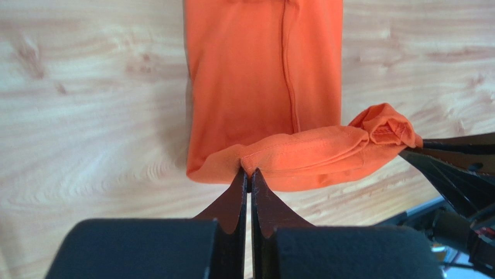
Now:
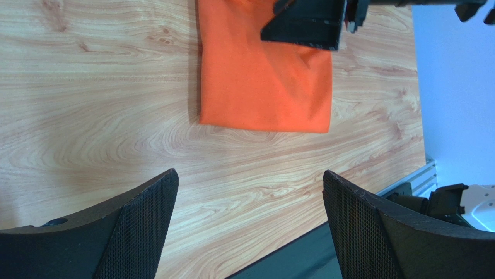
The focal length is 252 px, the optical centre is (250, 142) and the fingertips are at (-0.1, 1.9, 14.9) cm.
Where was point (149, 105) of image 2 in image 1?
[131, 138]
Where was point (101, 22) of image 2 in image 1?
[76, 61]
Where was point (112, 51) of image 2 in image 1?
[90, 89]
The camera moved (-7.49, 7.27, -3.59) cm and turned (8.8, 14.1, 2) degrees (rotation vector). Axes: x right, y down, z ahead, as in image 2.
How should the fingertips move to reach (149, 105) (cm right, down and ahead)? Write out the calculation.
In image 1: (131, 138)
Lens distortion: small
Corrected for the turn = (131, 138) rotated by (-8.8, -14.1, -2) degrees = (42, 186)
Shift in x = 42 − 149 = -107 px
Pixels from centre = 42 − 250 = -208 px
Depth = (focal length × move right − pixels from centre × move ahead) ÷ shift = (252 × (-7.49) − (-208) × (-3.59)) ÷ (-107) = (-1887.48 − 746.72) ÷ (-107) = -2634.2 ÷ (-107) = 24.6 cm
Right of the camera ≈ -10.1 cm
Down from the camera ≈ -3.6 cm
From the fingertips = (right, down, depth) − fingertips = (-10.1, -3.6, 24.6) − (-0.1, 1.9, 14.9) = (-10.0, -5.5, 9.7) cm
Between the fingers? no
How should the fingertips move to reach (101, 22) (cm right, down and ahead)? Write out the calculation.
In image 1: (76, 61)
Lens distortion: small
Corrected for the turn = (76, 61) rotated by (-8.8, -14.1, -2) degrees = (-29, 96)
Shift in x = -29 − 101 = -130 px
Pixels from centre = -29 − 250 = -279 px
Depth = (focal length × move right − pixels from centre × move ahead) ÷ shift = (252 × (-7.49) − (-279) × (-3.59)) ÷ (-130) = (-1887.48 − 1001.61) ÷ (-130) = -2889.09 ÷ (-130) = 22.2 cm
Right of the camera ≈ -13.4 cm
Down from the camera ≈ -10.7 cm
From the fingertips = (right, down, depth) − fingertips = (-13.4, -10.7, 22.2) − (-0.1, 1.9, 14.9) = (-13.3, -12.6, 7.3) cm
Between the fingers? no
